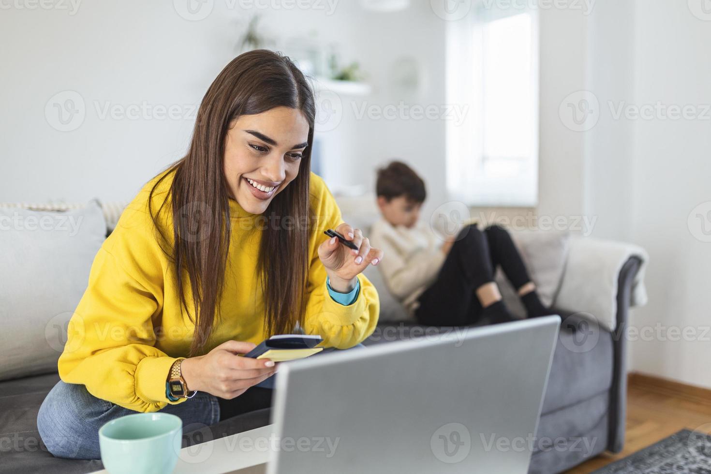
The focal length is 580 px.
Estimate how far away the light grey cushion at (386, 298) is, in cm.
215.4
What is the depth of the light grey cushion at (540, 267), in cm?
218.2
